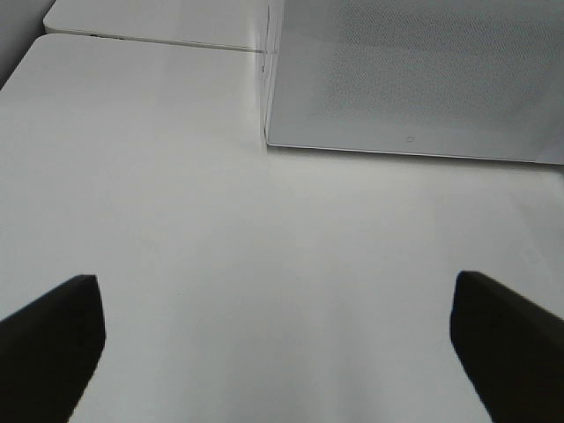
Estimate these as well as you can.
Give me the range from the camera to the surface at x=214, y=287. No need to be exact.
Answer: ~0.39 m
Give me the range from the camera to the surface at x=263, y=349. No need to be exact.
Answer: ~0.36 m
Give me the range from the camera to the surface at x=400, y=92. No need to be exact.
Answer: ~0.47 m
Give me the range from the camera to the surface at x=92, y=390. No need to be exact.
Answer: ~0.33 m
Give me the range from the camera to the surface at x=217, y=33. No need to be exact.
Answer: ~0.71 m
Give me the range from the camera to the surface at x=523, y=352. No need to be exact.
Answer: ~0.09 m
